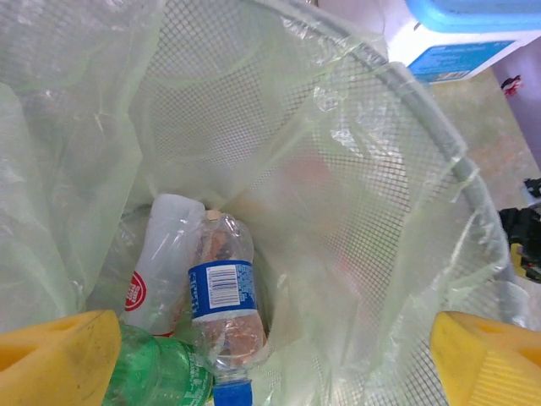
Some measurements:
From the lens, the bin at (279, 111) is about 191 mm away.
The picture puts the surface at (463, 320) at a depth of 76 mm.
In this image, the depth of the surface at (452, 359) is roughly 76 mm.
